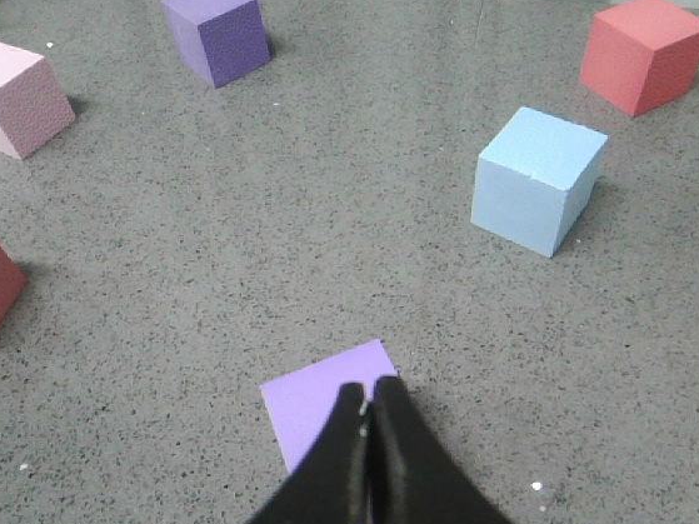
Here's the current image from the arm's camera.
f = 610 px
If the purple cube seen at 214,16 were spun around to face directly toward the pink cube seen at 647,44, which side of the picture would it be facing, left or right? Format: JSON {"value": "right"}
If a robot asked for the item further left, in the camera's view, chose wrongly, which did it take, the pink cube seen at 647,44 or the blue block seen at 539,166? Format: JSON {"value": "the pink cube"}
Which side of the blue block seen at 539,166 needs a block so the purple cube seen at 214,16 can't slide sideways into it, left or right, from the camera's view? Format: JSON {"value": "left"}
